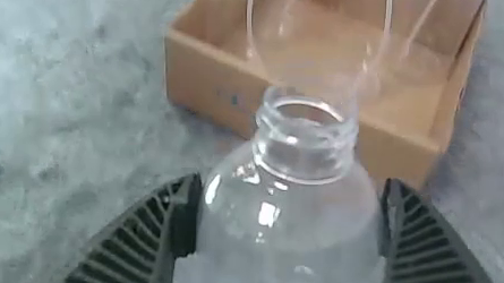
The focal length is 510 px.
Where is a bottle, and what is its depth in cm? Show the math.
Pixel: (289, 253)
Edges: (199, 220), (376, 230)
Size in pixels = sqrt((376 - 199)**2 + (230 - 220)**2) = 177 px
Actual size ~ 4.1 cm
Depth = focal length * actual size / size in pixels = 510 * 4.1 / 177 = 11.8 cm
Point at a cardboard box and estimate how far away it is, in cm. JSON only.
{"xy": [208, 85], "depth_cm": 28.5}
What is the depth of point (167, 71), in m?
0.300
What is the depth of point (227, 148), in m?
0.291
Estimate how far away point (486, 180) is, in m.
0.293
